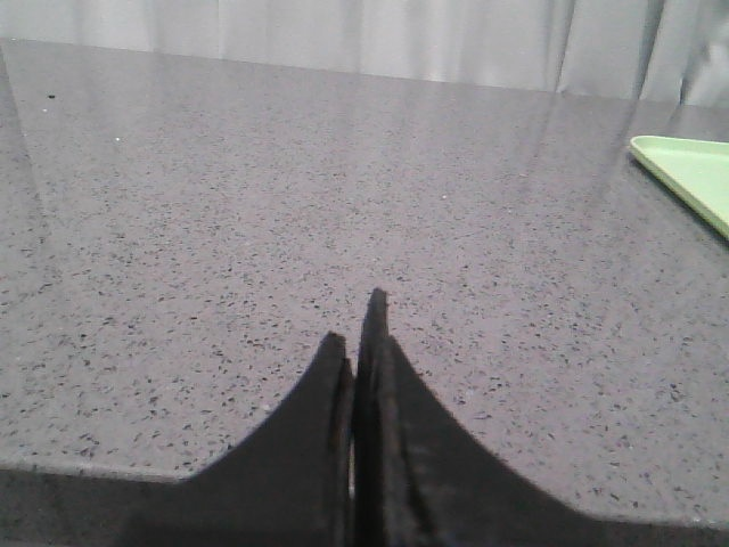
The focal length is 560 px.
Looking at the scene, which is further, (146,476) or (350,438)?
(146,476)

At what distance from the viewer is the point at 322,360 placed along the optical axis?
10.3cm

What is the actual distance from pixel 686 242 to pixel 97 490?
34.8cm

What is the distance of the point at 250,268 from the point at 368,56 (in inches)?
21.13

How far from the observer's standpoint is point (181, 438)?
0.612 ft

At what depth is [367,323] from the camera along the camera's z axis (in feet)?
0.40

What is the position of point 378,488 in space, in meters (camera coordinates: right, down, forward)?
(0.002, 0.032, 0.076)

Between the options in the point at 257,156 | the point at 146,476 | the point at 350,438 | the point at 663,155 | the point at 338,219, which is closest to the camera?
the point at 350,438

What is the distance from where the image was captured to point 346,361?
0.362ft

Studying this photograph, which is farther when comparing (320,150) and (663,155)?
(663,155)

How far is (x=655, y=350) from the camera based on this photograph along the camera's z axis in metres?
0.25

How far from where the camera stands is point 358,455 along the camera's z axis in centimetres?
10.1

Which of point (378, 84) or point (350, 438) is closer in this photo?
point (350, 438)

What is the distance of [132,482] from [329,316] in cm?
10.6

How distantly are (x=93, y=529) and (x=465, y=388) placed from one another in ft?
0.45

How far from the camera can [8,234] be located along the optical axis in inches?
11.59

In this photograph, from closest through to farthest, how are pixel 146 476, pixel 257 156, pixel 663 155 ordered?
pixel 146 476 < pixel 257 156 < pixel 663 155

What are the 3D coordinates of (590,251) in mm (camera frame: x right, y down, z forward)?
(134, 2, 334)

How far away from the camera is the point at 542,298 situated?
28.3 centimetres

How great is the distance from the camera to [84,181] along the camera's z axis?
1.183 ft

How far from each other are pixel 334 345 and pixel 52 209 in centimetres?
27.7

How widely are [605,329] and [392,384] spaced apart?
0.20m

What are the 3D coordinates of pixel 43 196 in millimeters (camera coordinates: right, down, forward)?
(-193, -31, 337)
